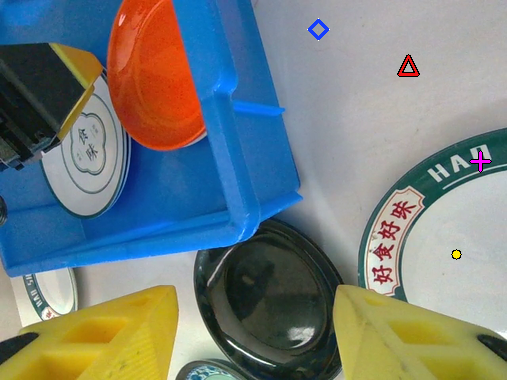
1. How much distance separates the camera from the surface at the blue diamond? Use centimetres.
21.5 cm
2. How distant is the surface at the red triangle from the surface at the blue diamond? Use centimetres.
6.7 cm
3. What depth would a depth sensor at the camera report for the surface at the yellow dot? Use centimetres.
18.4 cm
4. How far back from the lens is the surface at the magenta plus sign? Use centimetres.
16.6 cm
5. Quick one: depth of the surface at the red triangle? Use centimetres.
18.8 cm
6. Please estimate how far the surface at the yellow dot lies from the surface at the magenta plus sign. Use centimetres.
5.7 cm
